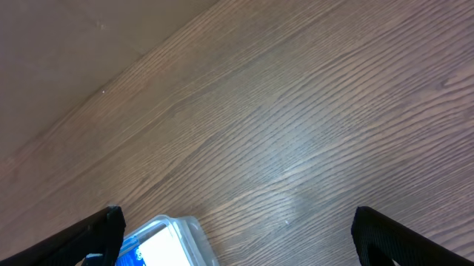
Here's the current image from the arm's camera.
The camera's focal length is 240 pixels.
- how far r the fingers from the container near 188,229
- 0.331 metres, roughly.
